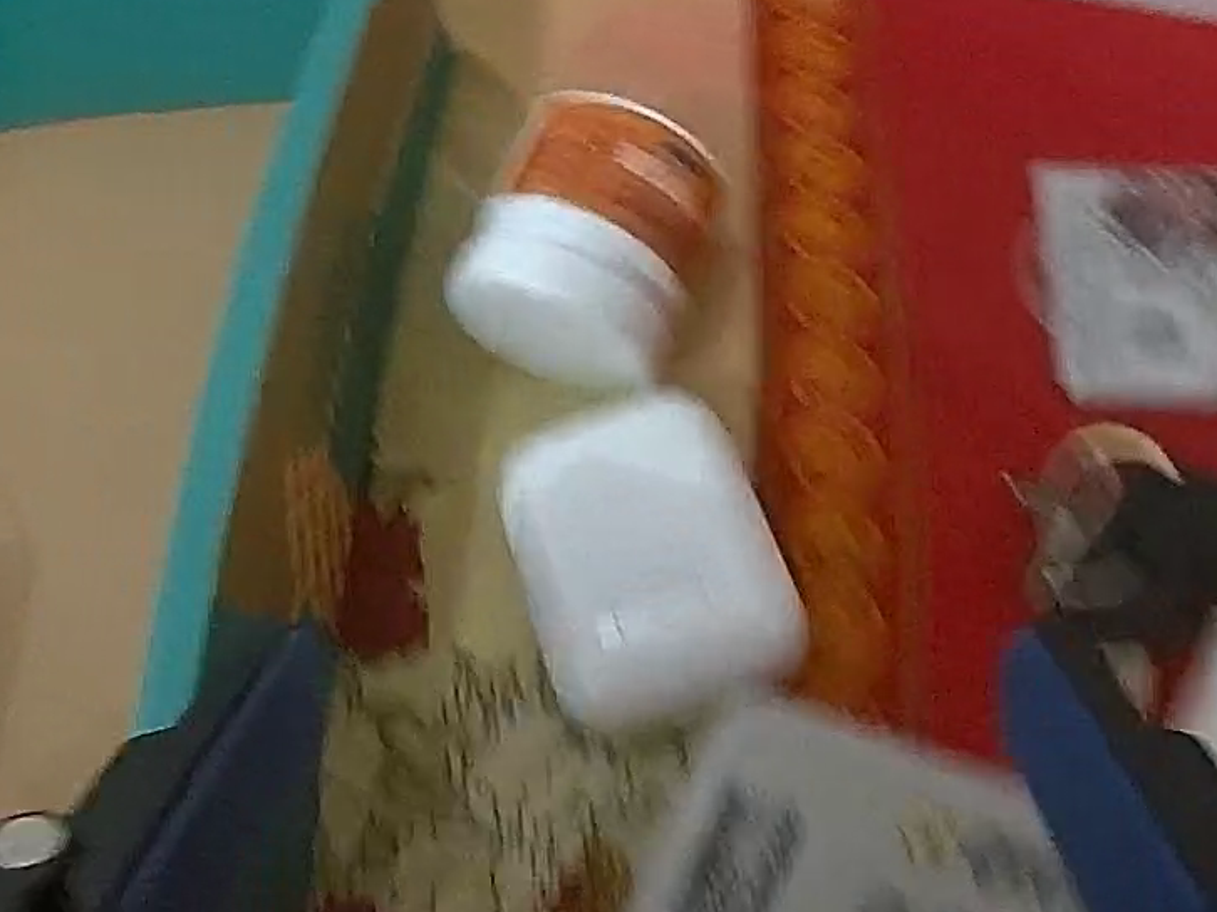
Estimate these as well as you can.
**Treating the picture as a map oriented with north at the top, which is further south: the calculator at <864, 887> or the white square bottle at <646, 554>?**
the calculator

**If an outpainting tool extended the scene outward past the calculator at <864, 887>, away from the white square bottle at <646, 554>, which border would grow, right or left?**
right

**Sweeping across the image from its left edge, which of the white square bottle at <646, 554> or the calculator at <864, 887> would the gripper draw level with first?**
the white square bottle

